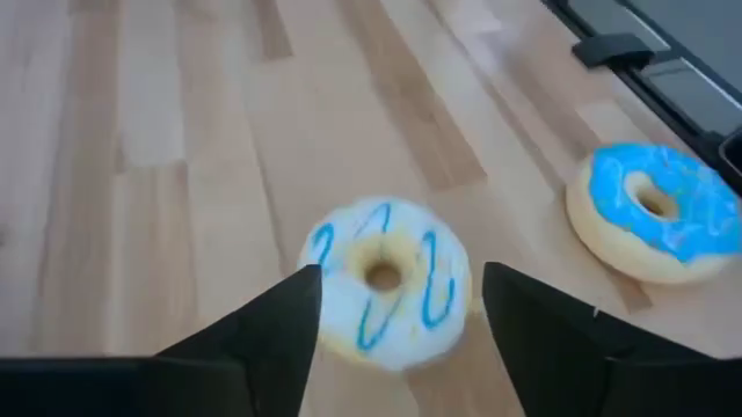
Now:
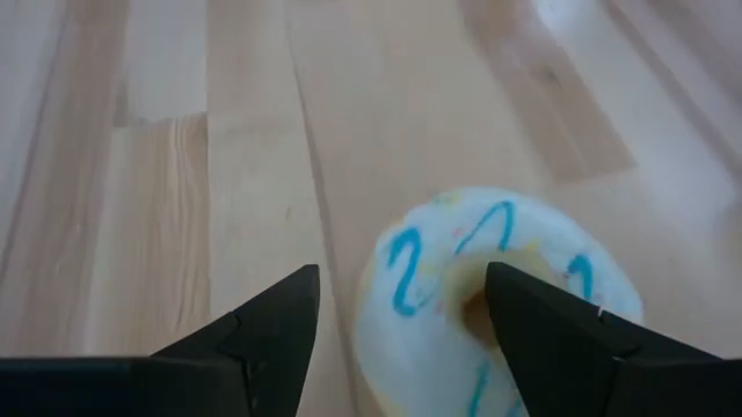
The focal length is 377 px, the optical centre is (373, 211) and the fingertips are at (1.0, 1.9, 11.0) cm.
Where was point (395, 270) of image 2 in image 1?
[317, 250]
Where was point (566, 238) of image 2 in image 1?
[422, 221]
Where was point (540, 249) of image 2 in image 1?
[406, 229]
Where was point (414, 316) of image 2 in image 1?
[329, 276]
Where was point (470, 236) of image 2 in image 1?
[363, 225]
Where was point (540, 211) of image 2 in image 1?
[407, 207]
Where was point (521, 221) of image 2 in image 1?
[395, 214]
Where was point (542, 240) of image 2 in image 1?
[406, 224]
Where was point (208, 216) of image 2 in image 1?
[191, 234]
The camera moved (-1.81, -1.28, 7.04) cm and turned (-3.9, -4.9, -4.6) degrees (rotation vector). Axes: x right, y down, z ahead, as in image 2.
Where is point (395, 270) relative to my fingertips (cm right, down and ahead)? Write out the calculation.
Match in image 1: (317, 250)
Lens distortion: small
Without the rotation = (317, 250) rotated by (3.9, 4.9, 4.6) degrees = (348, 221)
Disparity in y = 221 - 270 = -49 px
Pixels from centre = 221 - 211 = 10 px
Depth = (focal length · move down - pixels from centre · move ahead) / disparity = (377 · (-1.28) - 10 · 7.04) / (-49) = (-482.56 - 70.4) / (-49) = -552.96 / (-49) = 11.3 cm
Right of the camera = (x - centre x) · depth / focal length = (395 - 373) · 11.3 / 377 = 0.7 cm
Down from the camera = (y - centre y) · depth / focal length = (270 - 211) · 11.3 / 377 = 1.8 cm
From the fingertips = (right, down, depth) - fingertips = (0.7, 1.8, 11.3) - (1.0, 1.9, 11.0) = (-0.3, -0.1, 0.3) cm
Would the fingertips close on that exact spot? yes
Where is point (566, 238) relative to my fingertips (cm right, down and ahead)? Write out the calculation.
Match in image 1: (422, 221)
Lens distortion: small
Without the rotation = (422, 221) rotated by (3.9, 4.9, 4.6) degrees = (455, 201)
Disparity in x = 455 - 566 = -111 px
Pixels from centre = 455 - 373 = 82 px
Depth = (focal length · move right - pixels from centre · move ahead) / disparity = (377 · (-1.81) - 82 · 7.04) / (-111) = (-682.37 - 577.28) / (-111) = -1259.65 / (-111) = 11.3 cm
Right of the camera = (x - centre x) · depth / focal length = (566 - 373) · 11.3 / 377 = 5.8 cm
Down from the camera = (y - centre y) · depth / focal length = (238 - 211) · 11.3 / 377 = 0.8 cm
From the fingertips = (right, down, depth) - fingertips = (5.8, 0.8, 11.3) - (1.0, 1.9, 11.0) = (4.8, -1.1, 0.3) cm
Would the fingertips close on that exact spot? maybe
